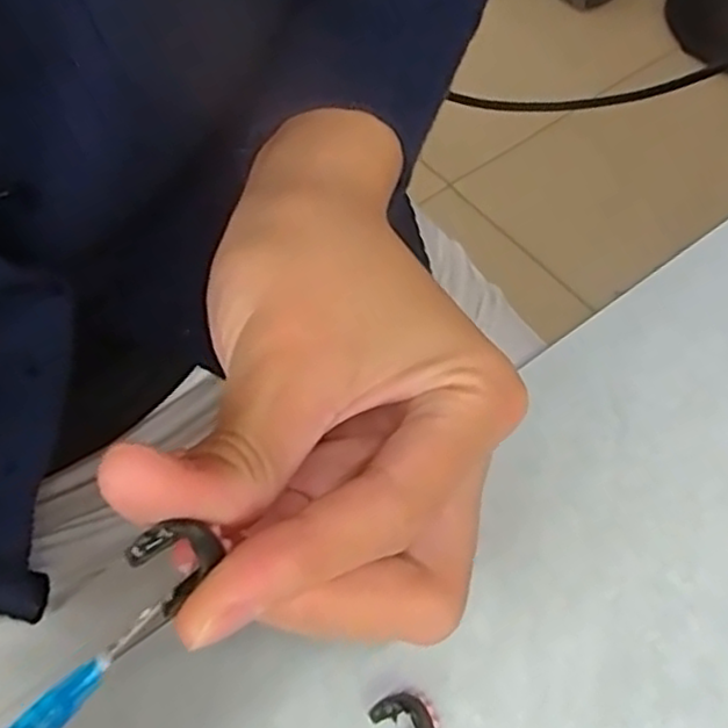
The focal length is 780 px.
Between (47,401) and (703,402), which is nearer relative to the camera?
(703,402)

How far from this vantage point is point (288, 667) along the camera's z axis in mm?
198

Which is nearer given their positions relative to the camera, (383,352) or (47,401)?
(383,352)

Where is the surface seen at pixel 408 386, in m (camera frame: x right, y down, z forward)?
(0.010, 0.004, 0.165)

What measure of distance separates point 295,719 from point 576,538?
0.083 metres

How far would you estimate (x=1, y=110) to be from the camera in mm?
193

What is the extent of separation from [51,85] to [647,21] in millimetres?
1575

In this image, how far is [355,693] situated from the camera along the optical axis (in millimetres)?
194

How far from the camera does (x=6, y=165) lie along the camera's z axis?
0.202 metres

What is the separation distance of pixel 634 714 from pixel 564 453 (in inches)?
2.69

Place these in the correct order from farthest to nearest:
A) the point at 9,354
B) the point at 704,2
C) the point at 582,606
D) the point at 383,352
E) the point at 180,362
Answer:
1. the point at 704,2
2. the point at 180,362
3. the point at 9,354
4. the point at 582,606
5. the point at 383,352

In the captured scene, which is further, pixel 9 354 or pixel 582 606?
pixel 9 354

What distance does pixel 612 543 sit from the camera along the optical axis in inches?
8.07

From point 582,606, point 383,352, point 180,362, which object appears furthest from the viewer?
point 180,362

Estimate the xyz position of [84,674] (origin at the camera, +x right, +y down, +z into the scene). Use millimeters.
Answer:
(-41, 46, 125)

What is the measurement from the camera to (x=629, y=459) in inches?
8.50

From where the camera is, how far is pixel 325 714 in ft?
0.633

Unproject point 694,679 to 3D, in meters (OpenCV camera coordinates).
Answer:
(0.082, 0.078, 0.187)

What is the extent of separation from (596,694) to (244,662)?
8.6cm

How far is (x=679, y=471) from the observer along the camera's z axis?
0.212 metres

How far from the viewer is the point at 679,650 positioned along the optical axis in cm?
19.0

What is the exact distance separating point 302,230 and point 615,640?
0.128 metres
